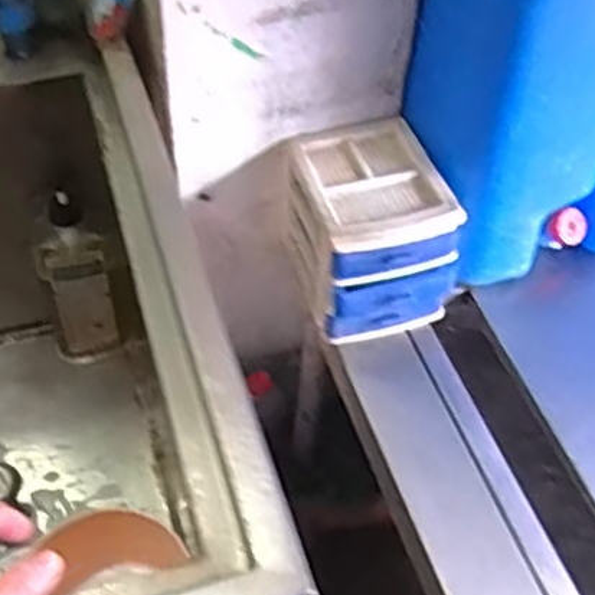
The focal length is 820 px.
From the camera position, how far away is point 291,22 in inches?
30.21

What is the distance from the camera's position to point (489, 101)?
0.749 meters

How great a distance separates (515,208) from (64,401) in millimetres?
588

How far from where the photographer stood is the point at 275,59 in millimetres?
795

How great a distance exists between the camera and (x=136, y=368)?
103.2 centimetres

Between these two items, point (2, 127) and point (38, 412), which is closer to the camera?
point (2, 127)

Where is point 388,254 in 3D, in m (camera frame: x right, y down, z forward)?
(0.088, -0.042, 0.801)

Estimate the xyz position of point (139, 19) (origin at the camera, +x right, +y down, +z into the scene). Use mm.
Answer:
(-153, -269, 780)

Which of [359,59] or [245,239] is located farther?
[245,239]

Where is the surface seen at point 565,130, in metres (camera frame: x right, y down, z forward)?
(0.263, -0.164, 0.802)

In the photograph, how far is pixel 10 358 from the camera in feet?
3.515

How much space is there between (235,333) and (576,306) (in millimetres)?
444

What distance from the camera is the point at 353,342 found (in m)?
0.885

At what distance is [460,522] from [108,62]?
0.550m

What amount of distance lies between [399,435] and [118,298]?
1.498 feet

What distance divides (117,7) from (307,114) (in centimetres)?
22.1

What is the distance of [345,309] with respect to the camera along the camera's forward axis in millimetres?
832

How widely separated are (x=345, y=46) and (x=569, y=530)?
1.738 ft

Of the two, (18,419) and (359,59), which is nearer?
(359,59)

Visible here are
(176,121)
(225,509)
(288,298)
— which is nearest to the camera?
(225,509)

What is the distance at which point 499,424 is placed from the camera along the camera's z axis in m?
0.940

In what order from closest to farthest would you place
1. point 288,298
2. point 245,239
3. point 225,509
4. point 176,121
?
1. point 225,509
2. point 176,121
3. point 245,239
4. point 288,298

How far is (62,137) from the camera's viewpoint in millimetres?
894
